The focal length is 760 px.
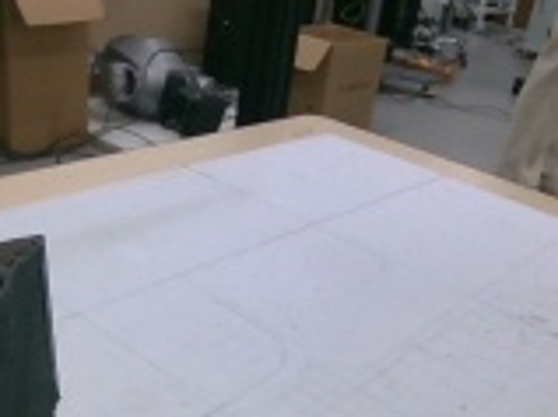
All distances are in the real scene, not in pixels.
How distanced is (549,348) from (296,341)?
0.145 metres

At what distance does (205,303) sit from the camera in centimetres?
42.0

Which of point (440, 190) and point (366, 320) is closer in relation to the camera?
point (366, 320)

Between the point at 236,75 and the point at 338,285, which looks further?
the point at 236,75

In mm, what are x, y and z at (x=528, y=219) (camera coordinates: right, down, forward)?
(199, 9, 611)

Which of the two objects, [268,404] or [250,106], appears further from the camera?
[250,106]

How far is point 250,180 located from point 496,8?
4706mm

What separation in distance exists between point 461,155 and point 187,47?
4.242 feet

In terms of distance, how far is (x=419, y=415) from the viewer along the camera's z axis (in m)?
0.353

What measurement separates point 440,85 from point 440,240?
3.463 m

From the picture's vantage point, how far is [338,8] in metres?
3.837

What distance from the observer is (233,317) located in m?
0.408

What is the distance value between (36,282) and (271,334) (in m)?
0.313

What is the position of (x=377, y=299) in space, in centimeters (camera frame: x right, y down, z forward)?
(5.8, 5.4, 45.0)

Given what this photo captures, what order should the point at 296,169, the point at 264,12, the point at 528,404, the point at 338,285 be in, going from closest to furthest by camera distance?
the point at 528,404 → the point at 338,285 → the point at 296,169 → the point at 264,12

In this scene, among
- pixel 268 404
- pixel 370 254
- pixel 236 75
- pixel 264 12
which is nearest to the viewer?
pixel 268 404

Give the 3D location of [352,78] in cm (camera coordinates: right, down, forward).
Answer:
(27.3, -48.0, 287.0)

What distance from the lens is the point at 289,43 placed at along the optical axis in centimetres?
155.4

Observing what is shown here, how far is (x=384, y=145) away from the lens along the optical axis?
74.6 centimetres

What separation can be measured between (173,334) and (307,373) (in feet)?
0.233

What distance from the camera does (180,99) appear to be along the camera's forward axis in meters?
2.610

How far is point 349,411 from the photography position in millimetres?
347

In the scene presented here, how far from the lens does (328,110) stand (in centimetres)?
280.4
